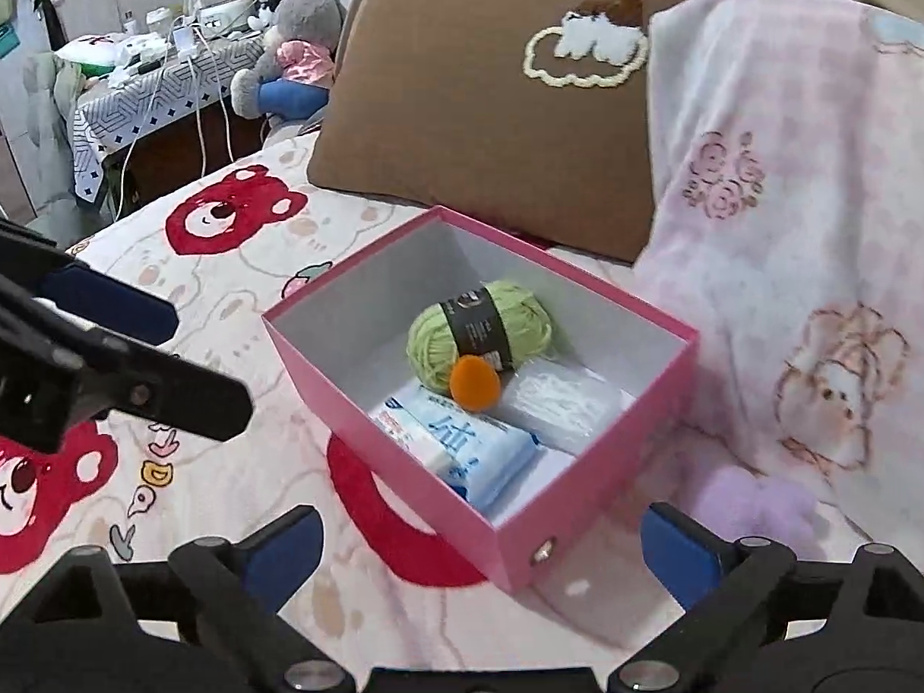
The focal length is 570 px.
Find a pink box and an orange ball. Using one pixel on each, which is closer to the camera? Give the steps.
Pink box: at (342, 333), depth ~ 52.1 cm
Orange ball: at (473, 381), depth ~ 45.0 cm
Compare the depths: 45.0 < 52.1
Answer: orange ball
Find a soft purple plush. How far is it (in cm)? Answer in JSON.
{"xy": [739, 504], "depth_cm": 35.8}
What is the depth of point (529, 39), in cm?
53.8
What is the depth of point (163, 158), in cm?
118.5
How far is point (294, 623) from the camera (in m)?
0.363
